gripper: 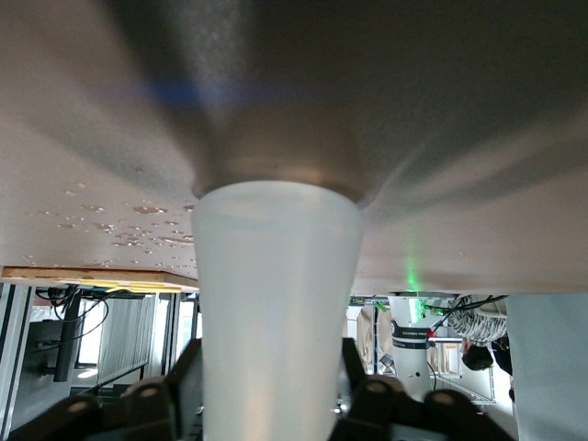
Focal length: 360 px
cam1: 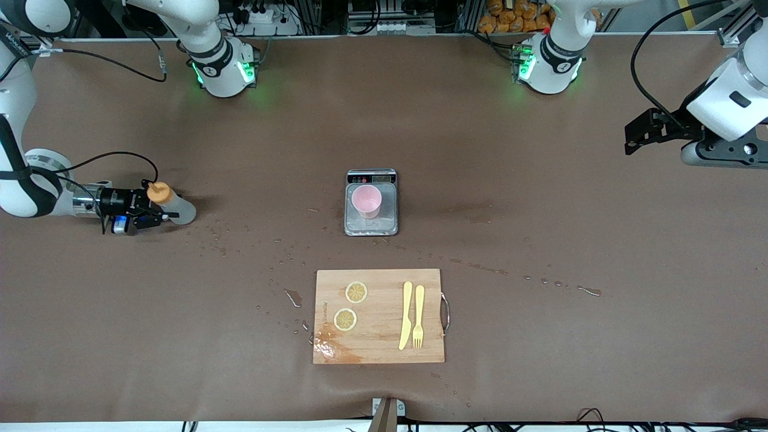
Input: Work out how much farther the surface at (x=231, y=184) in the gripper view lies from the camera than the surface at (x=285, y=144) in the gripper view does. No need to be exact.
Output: 28 millimeters
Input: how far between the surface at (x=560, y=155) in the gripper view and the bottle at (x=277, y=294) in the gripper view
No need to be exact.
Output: 86 millimeters
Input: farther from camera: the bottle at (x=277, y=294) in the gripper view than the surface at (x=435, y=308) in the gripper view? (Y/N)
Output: N
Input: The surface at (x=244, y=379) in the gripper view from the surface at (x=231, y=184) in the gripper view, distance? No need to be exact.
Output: 61 millimeters
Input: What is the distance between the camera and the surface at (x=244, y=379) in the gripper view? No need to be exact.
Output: 105 millimeters
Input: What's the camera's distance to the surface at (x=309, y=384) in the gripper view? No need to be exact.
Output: 108 millimeters
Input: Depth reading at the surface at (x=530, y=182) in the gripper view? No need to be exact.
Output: 113 millimeters
